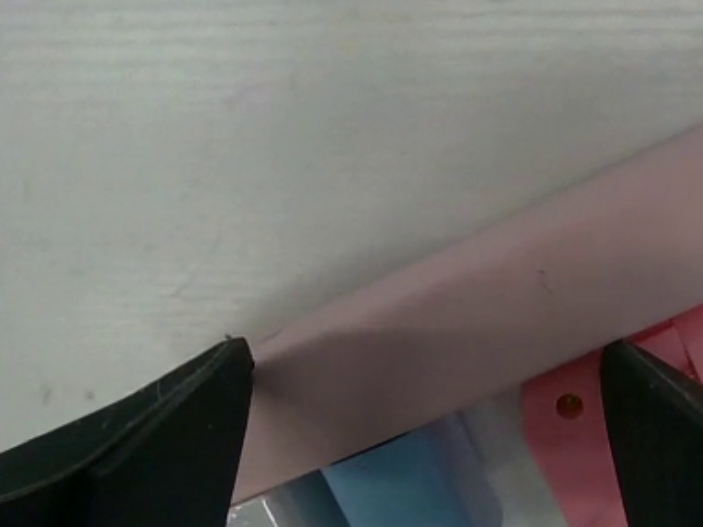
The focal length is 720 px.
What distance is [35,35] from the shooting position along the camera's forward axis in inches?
8.12

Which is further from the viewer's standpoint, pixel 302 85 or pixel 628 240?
pixel 302 85

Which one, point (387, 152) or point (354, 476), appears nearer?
point (354, 476)

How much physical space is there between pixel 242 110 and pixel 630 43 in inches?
3.95

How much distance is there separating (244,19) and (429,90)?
5.1 centimetres

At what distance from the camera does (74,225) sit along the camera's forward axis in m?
0.218

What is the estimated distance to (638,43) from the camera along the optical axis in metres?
0.165

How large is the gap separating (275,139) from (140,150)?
1.57 inches

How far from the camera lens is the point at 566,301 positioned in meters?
0.138

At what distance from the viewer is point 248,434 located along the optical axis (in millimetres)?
160

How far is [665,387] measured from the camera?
0.108m

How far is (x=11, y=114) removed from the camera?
0.703 feet

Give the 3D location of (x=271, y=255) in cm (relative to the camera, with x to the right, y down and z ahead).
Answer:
(-2.2, -0.2, 20.4)

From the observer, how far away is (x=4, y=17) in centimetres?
20.7

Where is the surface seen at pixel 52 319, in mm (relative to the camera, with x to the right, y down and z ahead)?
(-90, 17, 229)

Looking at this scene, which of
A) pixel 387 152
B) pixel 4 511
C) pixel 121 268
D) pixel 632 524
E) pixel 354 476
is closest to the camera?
pixel 4 511

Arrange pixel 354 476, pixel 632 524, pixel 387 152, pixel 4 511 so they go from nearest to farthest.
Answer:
pixel 4 511 < pixel 632 524 < pixel 354 476 < pixel 387 152

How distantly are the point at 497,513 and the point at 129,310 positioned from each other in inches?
4.75

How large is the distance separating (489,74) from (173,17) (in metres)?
0.085

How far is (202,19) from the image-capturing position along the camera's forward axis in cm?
19.3

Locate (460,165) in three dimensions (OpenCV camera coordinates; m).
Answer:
(0.028, -0.025, 0.184)

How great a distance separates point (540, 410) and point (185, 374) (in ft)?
0.256

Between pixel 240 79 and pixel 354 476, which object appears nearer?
pixel 354 476
